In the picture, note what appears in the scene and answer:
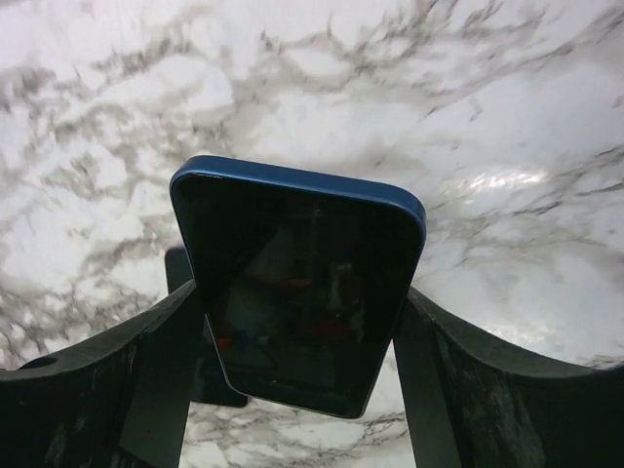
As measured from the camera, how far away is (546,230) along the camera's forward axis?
26.6cm

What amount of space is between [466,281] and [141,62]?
0.32 metres

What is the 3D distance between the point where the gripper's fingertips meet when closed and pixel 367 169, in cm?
16.5

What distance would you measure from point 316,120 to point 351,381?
0.20 metres

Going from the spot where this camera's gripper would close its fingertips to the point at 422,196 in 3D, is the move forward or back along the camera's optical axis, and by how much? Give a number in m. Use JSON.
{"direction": "forward", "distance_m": 0.134}

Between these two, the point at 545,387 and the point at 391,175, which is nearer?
the point at 545,387

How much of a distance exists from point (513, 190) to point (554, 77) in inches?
3.07

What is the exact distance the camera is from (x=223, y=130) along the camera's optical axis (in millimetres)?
315

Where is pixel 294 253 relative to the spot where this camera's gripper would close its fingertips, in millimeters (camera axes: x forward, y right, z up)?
(-33, 0, 14)

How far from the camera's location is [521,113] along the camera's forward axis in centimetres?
26.0

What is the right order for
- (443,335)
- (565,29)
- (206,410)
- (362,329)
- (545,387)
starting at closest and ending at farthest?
1. (545,387)
2. (443,335)
3. (362,329)
4. (565,29)
5. (206,410)

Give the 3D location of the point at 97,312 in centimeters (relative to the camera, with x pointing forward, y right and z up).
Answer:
(37.4, -21.5, -7.5)

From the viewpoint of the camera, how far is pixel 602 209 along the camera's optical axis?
25.5cm

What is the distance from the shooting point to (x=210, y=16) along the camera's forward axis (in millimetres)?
305

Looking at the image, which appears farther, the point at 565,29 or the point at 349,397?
the point at 565,29

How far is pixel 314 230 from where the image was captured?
0.11m

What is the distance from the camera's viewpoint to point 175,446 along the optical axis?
0.347ft

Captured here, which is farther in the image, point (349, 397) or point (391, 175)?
point (391, 175)

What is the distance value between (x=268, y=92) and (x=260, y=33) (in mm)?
45

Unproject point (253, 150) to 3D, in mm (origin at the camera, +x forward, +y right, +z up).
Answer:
(311, -49, 69)

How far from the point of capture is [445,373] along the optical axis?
0.08 meters

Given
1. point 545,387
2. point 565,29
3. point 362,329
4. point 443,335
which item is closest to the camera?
point 545,387

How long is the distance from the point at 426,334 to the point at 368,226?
1.23 inches

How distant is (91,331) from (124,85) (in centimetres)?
24.0

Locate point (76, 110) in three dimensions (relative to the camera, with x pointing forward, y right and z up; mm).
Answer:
(349, -219, 116)

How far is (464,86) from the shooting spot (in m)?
0.27

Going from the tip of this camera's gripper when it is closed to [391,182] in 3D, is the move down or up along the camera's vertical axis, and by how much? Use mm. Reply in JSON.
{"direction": "up", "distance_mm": 60}
